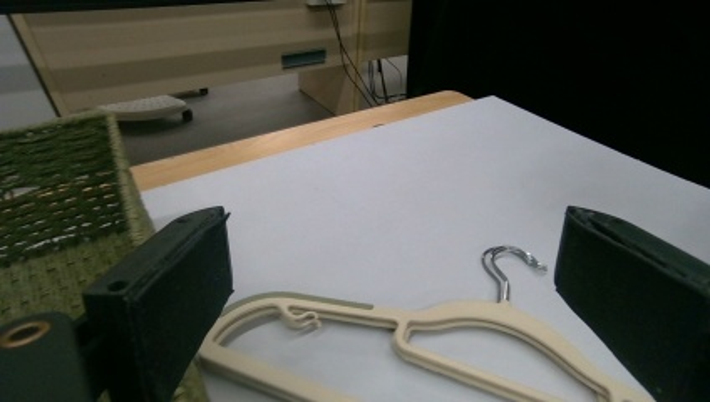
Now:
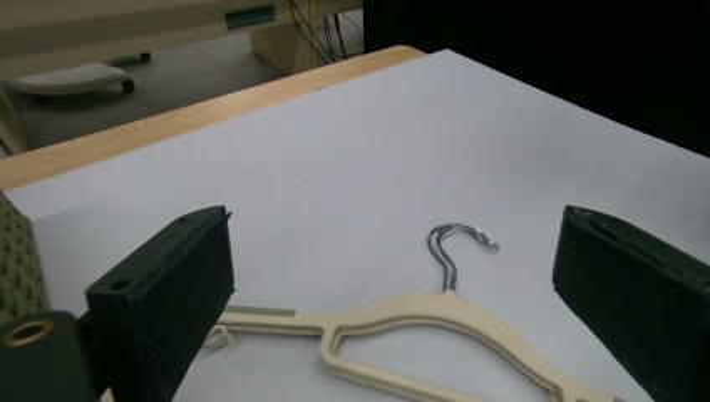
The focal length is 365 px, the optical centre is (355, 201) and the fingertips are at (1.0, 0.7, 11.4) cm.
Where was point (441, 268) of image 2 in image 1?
[495, 283]
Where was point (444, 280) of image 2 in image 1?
[498, 293]
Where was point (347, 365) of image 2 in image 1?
[419, 352]
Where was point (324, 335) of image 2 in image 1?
[398, 327]
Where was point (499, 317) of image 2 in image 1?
[549, 327]
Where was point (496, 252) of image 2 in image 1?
[544, 273]
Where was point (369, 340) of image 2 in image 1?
[435, 337]
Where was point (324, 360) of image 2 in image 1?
[398, 347]
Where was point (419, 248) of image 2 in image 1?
[475, 265]
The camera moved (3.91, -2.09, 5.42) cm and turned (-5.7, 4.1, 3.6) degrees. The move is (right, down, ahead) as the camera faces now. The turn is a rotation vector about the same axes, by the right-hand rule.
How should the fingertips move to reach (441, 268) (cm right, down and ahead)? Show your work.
In image 1: (495, 283)
Lens distortion: small
Without the rotation = (495, 283) rotated by (5.7, -4.1, -3.6) degrees = (467, 236)
Shift in y = 236 − 268 = -32 px
Pixels from centre = 236 − 201 = 35 px
Depth = (focal length × move down − pixels from centre × move ahead) / shift = (365 × (-2.09) − 35 × 5.42) / (-32) = (-762.85 − 189.7) / (-32) = -952.55 / (-32) = 29.8 cm
Right of the camera = (x − centre x) × depth / focal length = (441 − 355) × 29.8 / 365 = 7.0 cm
Down from the camera = (y − centre y) × depth / focal length = (268 − 201) × 29.8 / 365 = 5.5 cm
Offset = (right, down, depth) − fingertips = (7.0, 5.5, 29.8) − (1.0, 0.7, 11.4) = (6.0, 4.8, 18.4) cm
Between the fingers? no
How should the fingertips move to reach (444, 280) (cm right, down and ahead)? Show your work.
In image 1: (498, 293)
Lens distortion: small
Without the rotation = (498, 293) rotated by (5.7, -4.1, -3.6) degrees = (470, 246)
Shift in y = 246 − 280 = -34 px
Pixels from centre = 246 − 201 = 45 px
Depth = (focal length × move down − pixels from centre × move ahead) / shift = (365 × (-2.09) − 45 × 5.42) / (-34) = (-762.85 − 243.9) / (-34) = -1006.75 / (-34) = 29.6 cm
Right of the camera = (x − centre x) × depth / focal length = (444 − 355) × 29.6 / 365 = 7.2 cm
Down from the camera = (y − centre y) × depth / focal length = (280 − 201) × 29.6 / 365 = 6.4 cm
Offset = (right, down, depth) − fingertips = (7.2, 6.4, 29.6) − (1.0, 0.7, 11.4) = (6.2, 5.7, 18.2) cm
Between the fingers? no
